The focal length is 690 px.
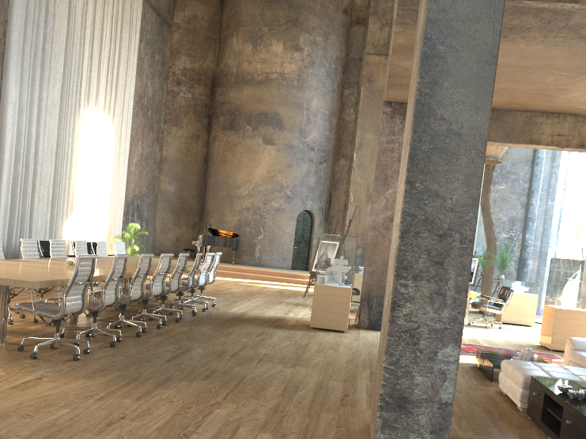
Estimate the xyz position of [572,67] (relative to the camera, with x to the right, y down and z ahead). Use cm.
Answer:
(345, -186, 903)

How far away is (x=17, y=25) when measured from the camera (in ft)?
49.4

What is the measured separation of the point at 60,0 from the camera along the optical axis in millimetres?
16927

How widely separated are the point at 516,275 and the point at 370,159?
4826mm

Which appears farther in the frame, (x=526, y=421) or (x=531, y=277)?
(x=531, y=277)

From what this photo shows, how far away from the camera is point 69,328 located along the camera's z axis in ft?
24.9

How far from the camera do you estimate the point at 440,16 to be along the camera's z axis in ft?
14.1

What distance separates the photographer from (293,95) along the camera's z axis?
25.9 m

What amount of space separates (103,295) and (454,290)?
4353 millimetres

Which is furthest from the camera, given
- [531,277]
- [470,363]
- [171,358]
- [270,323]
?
[531,277]

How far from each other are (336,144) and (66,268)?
65.8 feet

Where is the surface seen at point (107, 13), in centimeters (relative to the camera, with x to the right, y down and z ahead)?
(-518, -572, 1985)

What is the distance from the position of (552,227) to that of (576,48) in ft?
67.7

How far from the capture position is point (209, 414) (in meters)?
5.06

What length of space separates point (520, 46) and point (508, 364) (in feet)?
12.2

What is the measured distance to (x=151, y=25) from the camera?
24148 millimetres

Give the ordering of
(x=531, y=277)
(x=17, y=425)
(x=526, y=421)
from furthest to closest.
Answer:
(x=531, y=277)
(x=526, y=421)
(x=17, y=425)

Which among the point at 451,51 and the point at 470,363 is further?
the point at 470,363

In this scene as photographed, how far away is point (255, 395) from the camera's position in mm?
5838

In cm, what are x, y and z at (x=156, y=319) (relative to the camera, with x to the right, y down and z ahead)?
(-185, 135, 927)

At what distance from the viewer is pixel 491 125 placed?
1180 centimetres

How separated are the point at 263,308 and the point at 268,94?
13.8m

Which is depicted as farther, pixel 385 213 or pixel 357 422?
pixel 385 213
